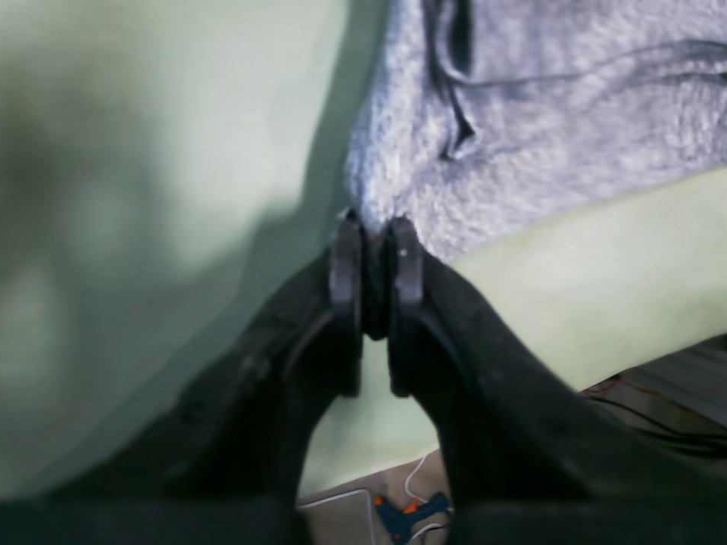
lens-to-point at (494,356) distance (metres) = 0.07
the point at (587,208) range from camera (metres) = 0.17
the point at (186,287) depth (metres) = 0.14
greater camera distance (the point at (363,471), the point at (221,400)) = point at (363,471)
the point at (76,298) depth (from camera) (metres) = 0.13
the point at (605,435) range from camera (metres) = 0.05
